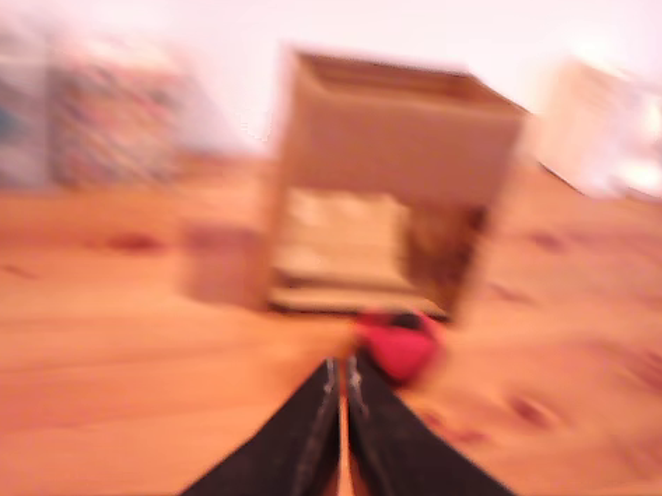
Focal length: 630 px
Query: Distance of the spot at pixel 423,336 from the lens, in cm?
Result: 42.4 centimetres
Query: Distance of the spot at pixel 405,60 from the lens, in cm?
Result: 76.0 centimetres
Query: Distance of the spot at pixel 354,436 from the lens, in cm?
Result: 10.6 centimetres
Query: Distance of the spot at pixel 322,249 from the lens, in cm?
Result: 53.8 centimetres
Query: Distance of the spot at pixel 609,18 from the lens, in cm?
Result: 81.8 centimetres
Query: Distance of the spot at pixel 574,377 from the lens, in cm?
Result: 45.5 centimetres
